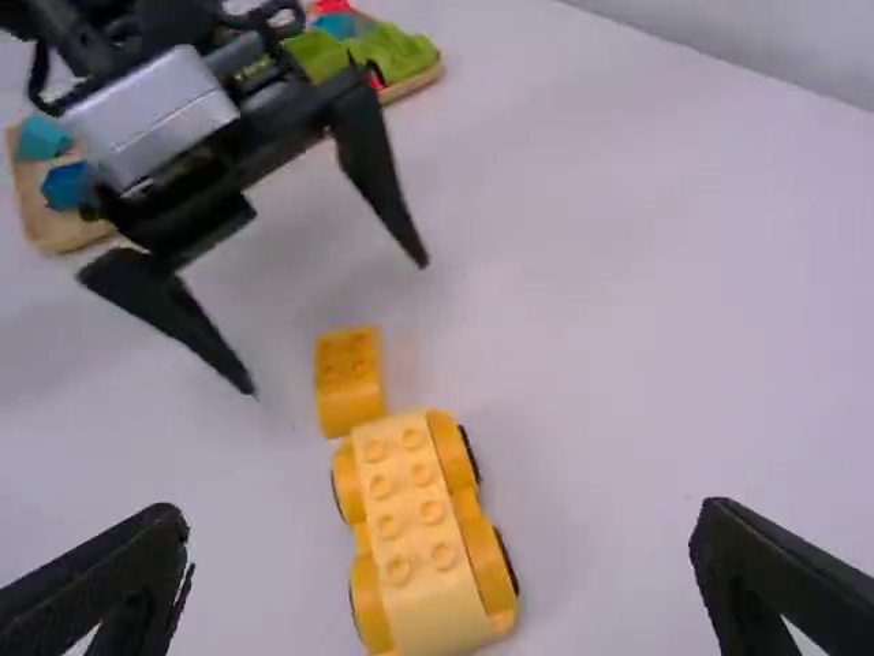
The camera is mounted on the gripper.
### Horizontal alignment with the small block requires moving which way, left or right?
(a) right
(b) left
b

